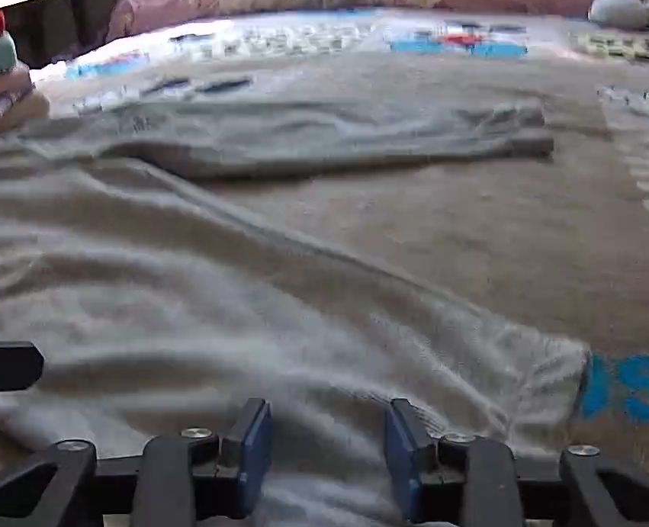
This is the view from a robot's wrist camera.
I need the actual distance from the point at (x=463, y=321) to the point at (x=351, y=311), not the on-screen one. I need it in cm. Just the number.
4.1
How much more remote from the camera is the point at (x=483, y=158) than the point at (x=634, y=387) (cm)? Just the number.
17.7
Of the point at (x=257, y=213) and the point at (x=463, y=321), which sits deeper in the scene?
point at (x=257, y=213)
How far off is the point at (x=160, y=168) from whoever took this picture (cm)? Just the number.
33.6
If I'm looking through this camera, how far away is the point at (x=351, y=311) (cm)? Just the number.
20.7
does the point at (x=183, y=239) exceed 20 cm in distance from the camera
yes
